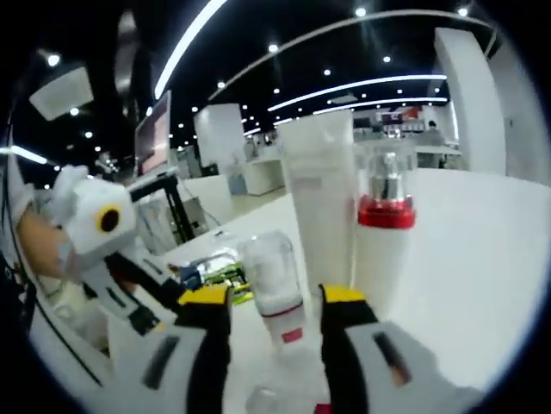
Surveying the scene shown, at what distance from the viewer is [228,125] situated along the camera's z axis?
4.021m

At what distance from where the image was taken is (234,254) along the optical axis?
1.061 feet

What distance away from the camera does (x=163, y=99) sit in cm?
40.3

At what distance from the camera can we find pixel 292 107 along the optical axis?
487.5 centimetres

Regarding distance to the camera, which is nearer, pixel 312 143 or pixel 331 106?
pixel 312 143

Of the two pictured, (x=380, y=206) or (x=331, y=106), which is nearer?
(x=380, y=206)

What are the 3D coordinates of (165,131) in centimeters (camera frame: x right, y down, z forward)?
(-31.3, -21.1, 41.1)

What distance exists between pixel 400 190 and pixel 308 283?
11.8cm

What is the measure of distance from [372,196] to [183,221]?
27.65 inches

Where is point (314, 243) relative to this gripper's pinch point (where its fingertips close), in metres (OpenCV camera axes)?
(0.019, -0.026, 0.007)

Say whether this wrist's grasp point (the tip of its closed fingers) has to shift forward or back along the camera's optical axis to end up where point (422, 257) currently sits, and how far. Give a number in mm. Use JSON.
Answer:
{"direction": "forward", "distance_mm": 63}

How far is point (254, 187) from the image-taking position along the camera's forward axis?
3.587 meters

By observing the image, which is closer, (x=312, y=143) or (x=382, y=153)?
(x=382, y=153)

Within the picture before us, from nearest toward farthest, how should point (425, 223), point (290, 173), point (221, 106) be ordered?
point (290, 173) < point (425, 223) < point (221, 106)

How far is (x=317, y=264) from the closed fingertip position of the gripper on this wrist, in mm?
27

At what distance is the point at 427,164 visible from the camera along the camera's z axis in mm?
1828

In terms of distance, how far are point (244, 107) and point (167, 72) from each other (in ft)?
9.545

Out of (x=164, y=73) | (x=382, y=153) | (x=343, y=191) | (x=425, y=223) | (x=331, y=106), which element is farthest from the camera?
(x=331, y=106)

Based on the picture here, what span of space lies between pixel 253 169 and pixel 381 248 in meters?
3.485

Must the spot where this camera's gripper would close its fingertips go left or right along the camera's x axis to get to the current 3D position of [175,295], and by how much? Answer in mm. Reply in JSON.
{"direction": "left", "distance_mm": 105}

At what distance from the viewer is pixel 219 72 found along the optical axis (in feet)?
8.935

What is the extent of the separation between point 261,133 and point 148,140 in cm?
468.7

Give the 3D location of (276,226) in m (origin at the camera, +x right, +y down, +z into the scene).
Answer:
(0.002, 0.047, 0.413)

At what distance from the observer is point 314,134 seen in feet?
0.366

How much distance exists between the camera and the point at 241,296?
0.213 m

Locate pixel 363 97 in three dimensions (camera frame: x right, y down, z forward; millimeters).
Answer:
(2504, -3084, 4027)

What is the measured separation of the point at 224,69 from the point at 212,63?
338mm
